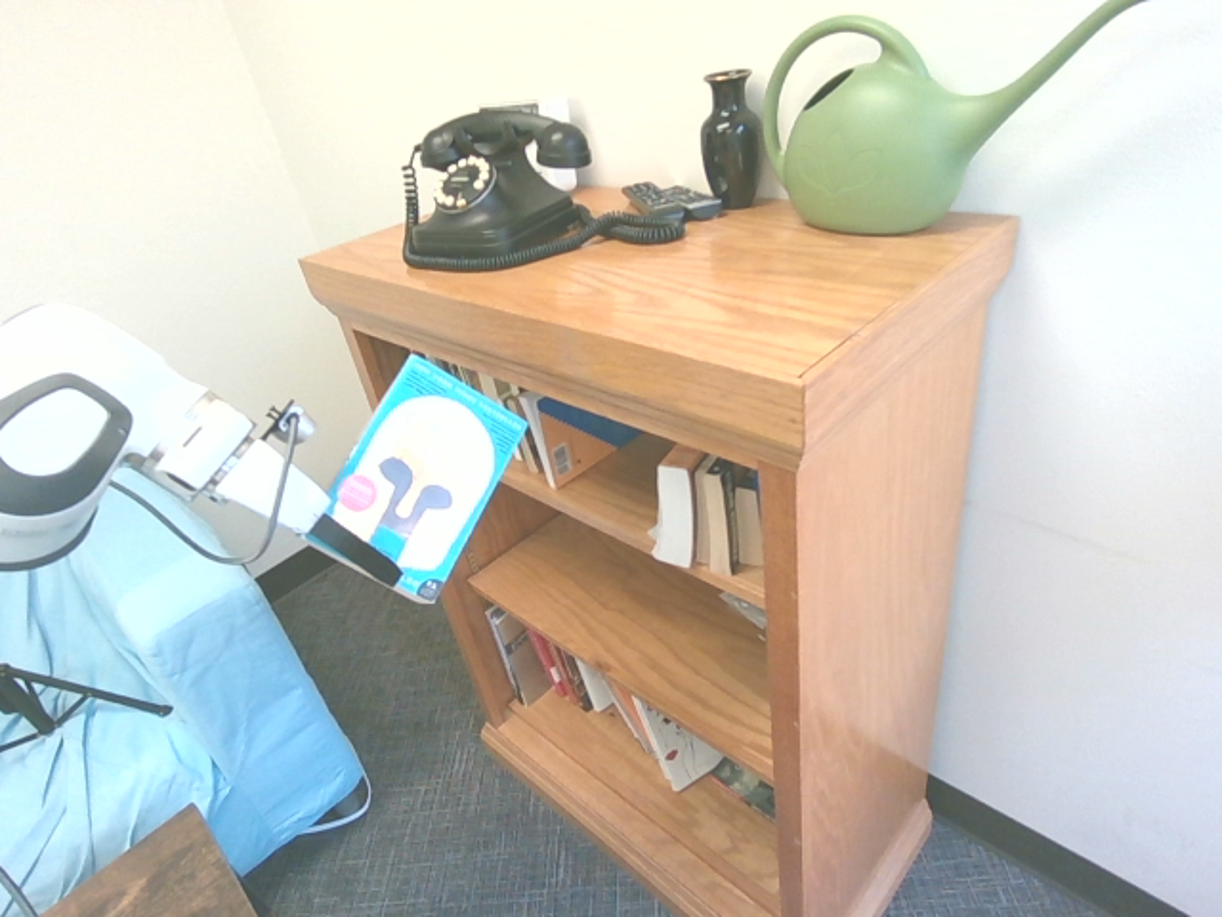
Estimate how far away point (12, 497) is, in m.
0.505
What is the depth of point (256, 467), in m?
0.570
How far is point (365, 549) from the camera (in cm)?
67.7
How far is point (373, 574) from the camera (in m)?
0.683
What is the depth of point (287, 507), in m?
0.574
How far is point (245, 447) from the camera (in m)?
0.578
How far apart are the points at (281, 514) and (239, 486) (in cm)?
3.7
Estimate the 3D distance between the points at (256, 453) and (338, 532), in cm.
11.6
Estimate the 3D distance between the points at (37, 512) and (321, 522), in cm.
19.8
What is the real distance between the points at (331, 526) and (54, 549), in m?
0.207
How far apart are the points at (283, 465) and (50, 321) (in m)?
0.198
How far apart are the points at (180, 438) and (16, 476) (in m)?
0.109
